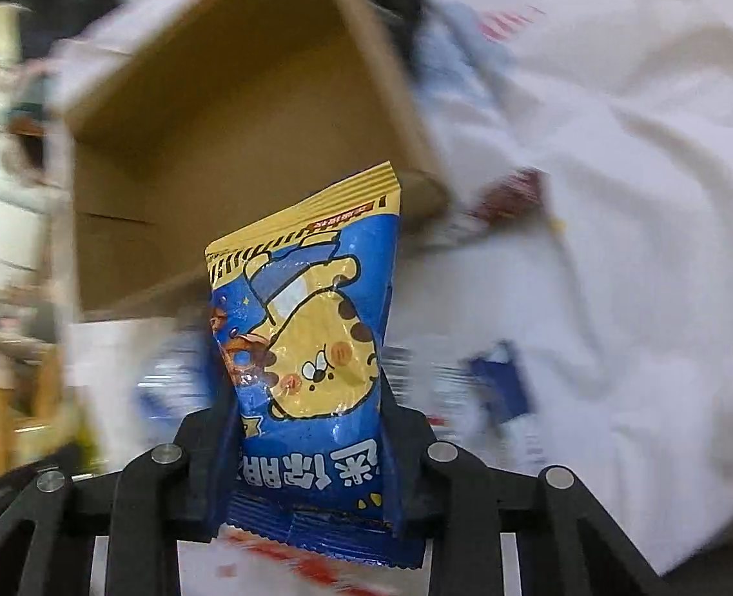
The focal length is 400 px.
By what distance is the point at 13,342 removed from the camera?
3.609 feet

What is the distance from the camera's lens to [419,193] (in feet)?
0.58

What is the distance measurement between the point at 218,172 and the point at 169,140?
8.5 centimetres

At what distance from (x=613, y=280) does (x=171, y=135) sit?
1.267ft

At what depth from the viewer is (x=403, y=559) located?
0.296 feet

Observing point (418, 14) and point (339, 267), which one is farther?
point (418, 14)

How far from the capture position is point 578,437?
0.17m

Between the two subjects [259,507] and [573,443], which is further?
[573,443]

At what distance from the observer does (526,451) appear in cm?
16.7

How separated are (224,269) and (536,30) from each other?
263 mm

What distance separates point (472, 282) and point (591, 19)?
0.679 ft

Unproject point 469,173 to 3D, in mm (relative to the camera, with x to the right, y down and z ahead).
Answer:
(66, -77, 235)

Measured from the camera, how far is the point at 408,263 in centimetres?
23.8

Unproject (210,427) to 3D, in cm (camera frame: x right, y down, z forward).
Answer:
(-3.7, 3.2, 8.9)

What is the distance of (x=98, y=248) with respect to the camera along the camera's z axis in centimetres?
28.5

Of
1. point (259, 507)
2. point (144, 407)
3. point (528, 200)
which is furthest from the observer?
point (144, 407)

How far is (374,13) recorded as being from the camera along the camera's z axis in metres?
0.24

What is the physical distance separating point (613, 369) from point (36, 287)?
8.854 ft

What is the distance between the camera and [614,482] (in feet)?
0.49

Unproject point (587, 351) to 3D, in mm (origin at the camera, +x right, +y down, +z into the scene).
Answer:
(111, 27, 175)

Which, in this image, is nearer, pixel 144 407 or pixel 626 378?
pixel 626 378

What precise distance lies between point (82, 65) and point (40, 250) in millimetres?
2327

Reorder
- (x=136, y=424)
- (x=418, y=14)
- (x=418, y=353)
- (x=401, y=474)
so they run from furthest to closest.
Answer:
1. (x=136, y=424)
2. (x=418, y=14)
3. (x=418, y=353)
4. (x=401, y=474)
